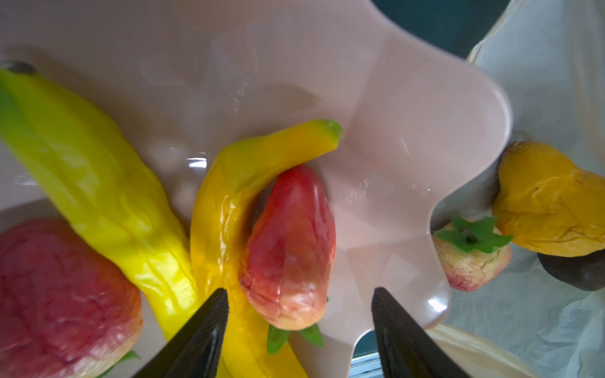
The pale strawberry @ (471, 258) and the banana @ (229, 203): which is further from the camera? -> The pale strawberry
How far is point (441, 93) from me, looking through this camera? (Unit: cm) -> Around 6.8 centimeters
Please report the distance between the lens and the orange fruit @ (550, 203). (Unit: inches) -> Around 5.5 inches
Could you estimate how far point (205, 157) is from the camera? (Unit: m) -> Around 0.107 meters
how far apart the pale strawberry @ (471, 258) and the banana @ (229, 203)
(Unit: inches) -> Around 6.5 inches
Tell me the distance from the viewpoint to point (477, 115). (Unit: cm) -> Around 6.6 centimeters
